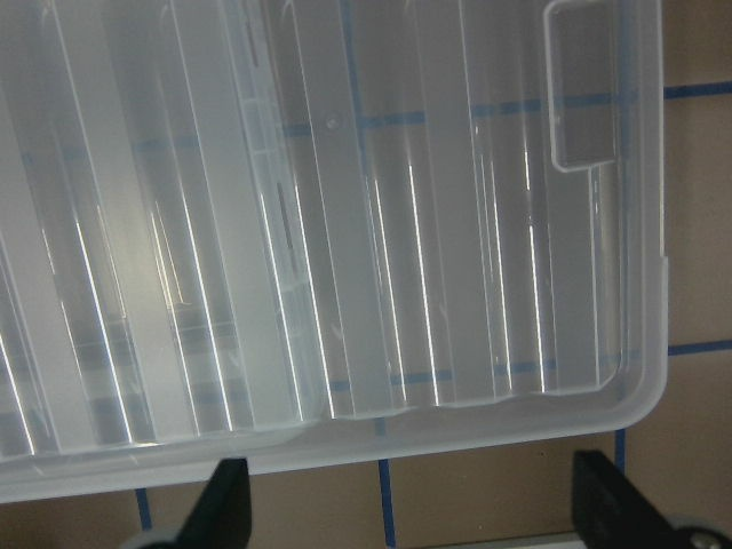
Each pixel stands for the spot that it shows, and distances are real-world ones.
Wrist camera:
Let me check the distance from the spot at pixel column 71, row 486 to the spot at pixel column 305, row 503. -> 26.3 centimeters
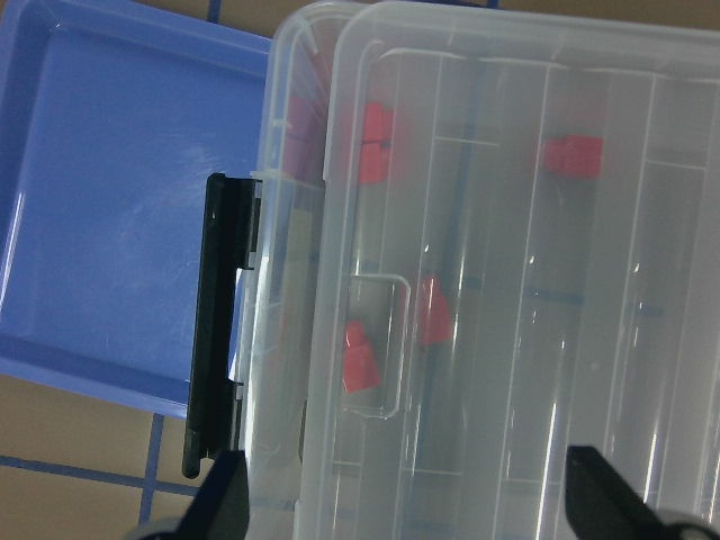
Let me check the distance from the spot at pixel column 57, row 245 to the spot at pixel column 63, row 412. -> 15.3 centimeters
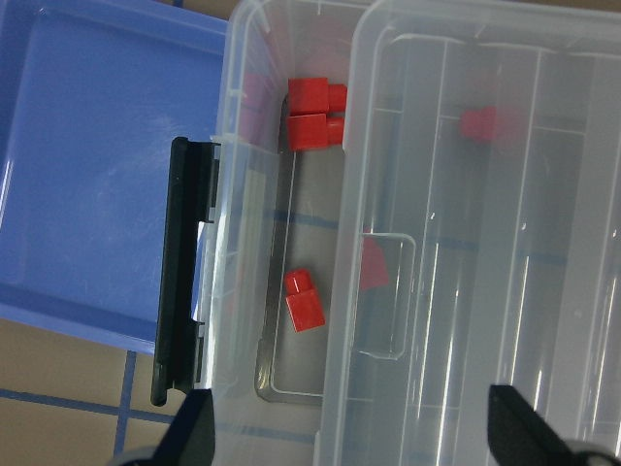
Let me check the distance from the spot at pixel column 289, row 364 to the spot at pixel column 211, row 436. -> 33.8 centimeters
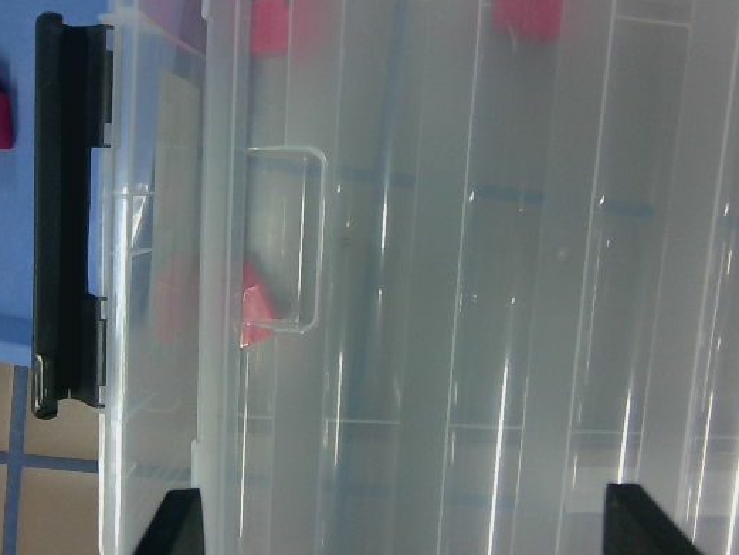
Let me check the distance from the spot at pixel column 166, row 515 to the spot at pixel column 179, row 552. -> 0.8 centimeters
